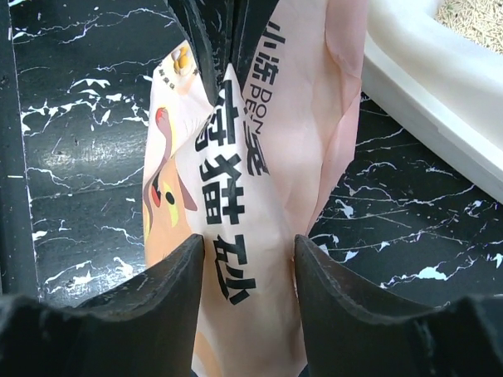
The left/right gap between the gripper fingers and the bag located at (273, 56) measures 12 mm to the right.
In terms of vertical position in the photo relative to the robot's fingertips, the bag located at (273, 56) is further up.
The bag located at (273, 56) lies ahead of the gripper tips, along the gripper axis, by 88 mm.
